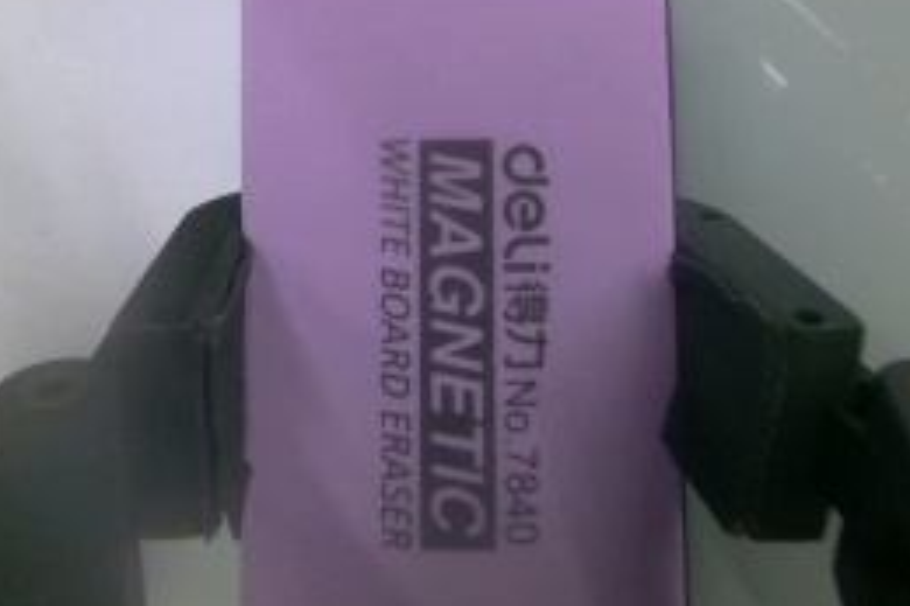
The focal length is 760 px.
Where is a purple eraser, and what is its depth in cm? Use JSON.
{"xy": [460, 222], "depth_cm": 8.7}
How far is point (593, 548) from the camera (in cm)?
8.4
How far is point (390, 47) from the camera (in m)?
0.09
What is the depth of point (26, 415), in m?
0.06
